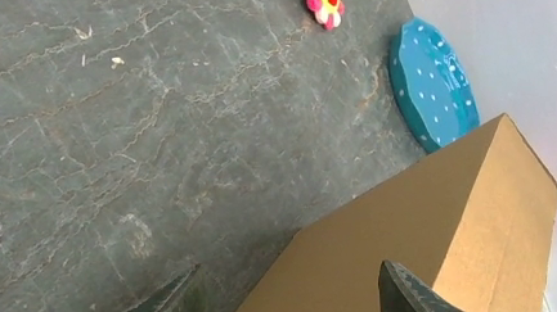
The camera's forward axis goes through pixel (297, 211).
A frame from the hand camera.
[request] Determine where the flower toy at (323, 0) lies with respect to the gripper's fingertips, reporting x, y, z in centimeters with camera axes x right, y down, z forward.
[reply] (2.6, -22.4, 34.0)
